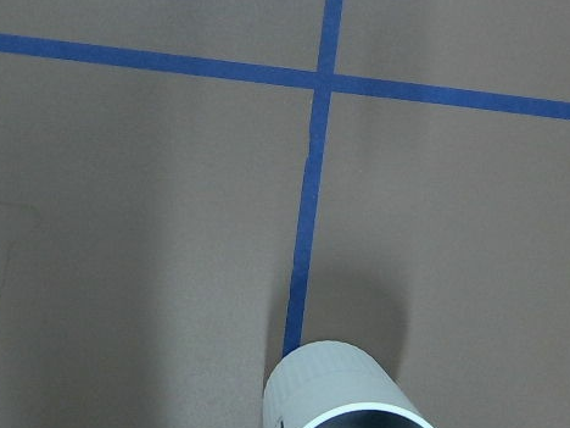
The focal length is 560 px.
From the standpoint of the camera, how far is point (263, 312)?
330 mm

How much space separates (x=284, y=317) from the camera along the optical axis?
0.331 metres

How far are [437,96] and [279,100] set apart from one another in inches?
3.61

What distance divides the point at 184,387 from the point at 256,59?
19.4cm

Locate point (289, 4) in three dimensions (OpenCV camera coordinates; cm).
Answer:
(0.2, -11.9, 31.6)

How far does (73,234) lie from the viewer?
1.035ft

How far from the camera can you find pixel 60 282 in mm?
317

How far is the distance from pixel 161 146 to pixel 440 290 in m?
0.183

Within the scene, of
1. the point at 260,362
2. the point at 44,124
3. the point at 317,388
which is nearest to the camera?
the point at 317,388

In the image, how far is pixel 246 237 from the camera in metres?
0.325

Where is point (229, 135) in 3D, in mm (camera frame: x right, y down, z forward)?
(-32, -45, 319)

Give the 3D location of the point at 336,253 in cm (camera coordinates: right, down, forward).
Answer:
(3.0, 2.3, 33.1)

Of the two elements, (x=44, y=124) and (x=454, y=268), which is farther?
(x=454, y=268)

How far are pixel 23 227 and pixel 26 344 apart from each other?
6.8 cm

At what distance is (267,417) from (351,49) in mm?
206

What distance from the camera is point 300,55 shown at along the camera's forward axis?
0.319 m

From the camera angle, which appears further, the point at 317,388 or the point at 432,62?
the point at 432,62

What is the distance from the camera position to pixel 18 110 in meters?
0.307

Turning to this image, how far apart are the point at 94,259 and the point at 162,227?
0.043 meters

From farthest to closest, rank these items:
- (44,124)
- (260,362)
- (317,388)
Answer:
(260,362)
(44,124)
(317,388)

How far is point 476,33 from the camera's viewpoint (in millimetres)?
328

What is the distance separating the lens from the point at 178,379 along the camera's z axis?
12.93 inches

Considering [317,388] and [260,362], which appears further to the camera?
[260,362]
